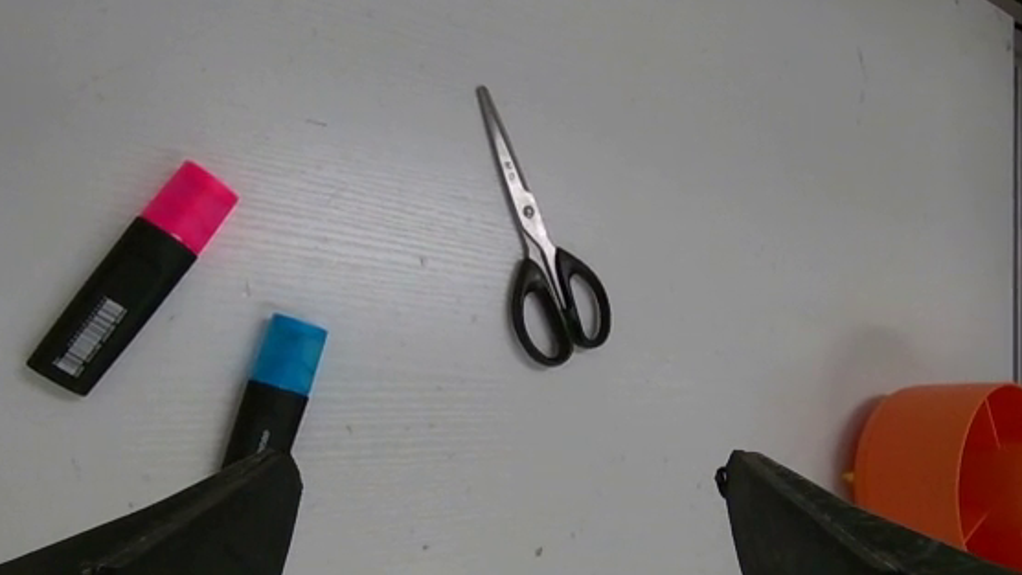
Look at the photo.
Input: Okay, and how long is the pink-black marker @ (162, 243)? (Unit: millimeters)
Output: 103 millimeters
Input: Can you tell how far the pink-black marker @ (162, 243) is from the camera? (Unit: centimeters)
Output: 29.1 centimeters
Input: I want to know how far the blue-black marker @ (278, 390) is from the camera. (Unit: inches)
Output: 12.4 inches
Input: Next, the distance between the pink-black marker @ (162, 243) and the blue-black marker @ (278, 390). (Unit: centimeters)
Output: 7.6 centimeters
